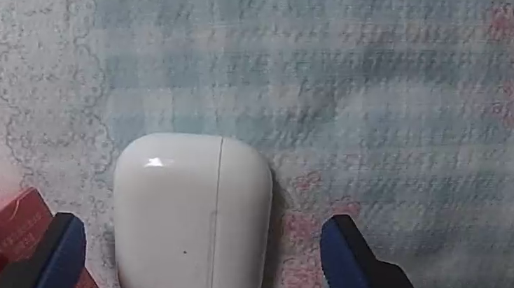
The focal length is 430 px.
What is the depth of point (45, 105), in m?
0.129
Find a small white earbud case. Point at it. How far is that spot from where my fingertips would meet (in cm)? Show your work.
Where the fingertips would meet: at (202, 232), depth: about 12.9 cm
Small white earbud case: at (192, 226), depth: about 11.1 cm
Ahead = object depth - fingertip depth = 11.1 - 12.9 = -1.8 cm
Right of the fingertips: about -0.3 cm
Down from the fingertips: about -0.7 cm
Distance = sqrt(ahead^2 + right^2 + down^2) = sqrt((-1.8)^2 + (-0.3)^2 + (-0.7)^2) = 2.0 cm
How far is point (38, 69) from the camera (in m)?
0.127
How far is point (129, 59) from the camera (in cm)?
12.1
